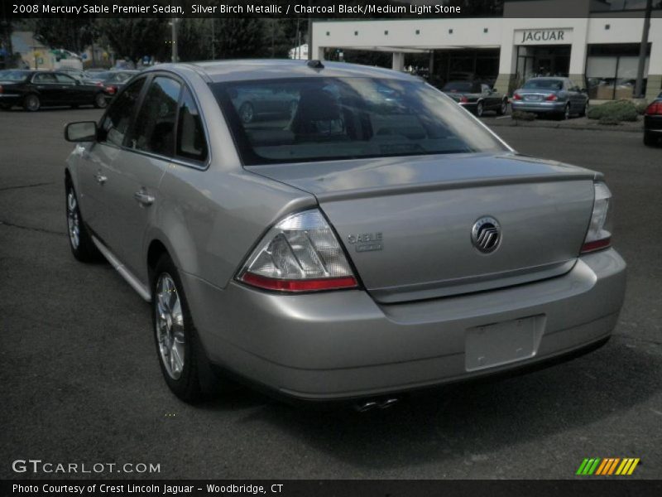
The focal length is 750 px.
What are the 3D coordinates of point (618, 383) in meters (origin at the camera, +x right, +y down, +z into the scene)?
(1.45, 0.68, 3.81)

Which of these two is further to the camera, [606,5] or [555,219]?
[606,5]

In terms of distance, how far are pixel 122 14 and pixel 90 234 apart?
6069 centimetres

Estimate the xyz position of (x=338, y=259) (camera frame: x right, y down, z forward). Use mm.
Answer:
(26, 41, 2746)

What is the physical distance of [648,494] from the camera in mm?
2830

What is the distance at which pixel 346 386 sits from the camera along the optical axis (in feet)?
8.99

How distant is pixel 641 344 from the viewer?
4.36m

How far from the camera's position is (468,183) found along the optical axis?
9.76 feet

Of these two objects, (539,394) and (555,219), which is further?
(539,394)

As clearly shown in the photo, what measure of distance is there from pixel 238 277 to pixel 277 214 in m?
0.30

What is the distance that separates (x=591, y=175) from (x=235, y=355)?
1.73 metres

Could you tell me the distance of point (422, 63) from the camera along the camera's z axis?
64.5 meters

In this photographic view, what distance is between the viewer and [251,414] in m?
3.46

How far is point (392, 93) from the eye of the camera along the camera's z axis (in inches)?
160

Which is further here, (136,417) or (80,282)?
(80,282)

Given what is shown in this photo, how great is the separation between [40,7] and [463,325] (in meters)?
72.2

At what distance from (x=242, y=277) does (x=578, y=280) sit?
1.42 meters

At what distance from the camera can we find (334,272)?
9.02 ft

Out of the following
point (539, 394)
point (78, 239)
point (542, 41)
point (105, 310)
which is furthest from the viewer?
point (542, 41)

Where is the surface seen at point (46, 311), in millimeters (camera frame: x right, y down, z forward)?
(-1871, 411, 4969)

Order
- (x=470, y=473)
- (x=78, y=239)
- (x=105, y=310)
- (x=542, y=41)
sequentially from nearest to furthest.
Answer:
(x=470, y=473) < (x=105, y=310) < (x=78, y=239) < (x=542, y=41)

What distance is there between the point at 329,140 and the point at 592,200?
122 cm

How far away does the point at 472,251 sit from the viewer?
2.92 metres
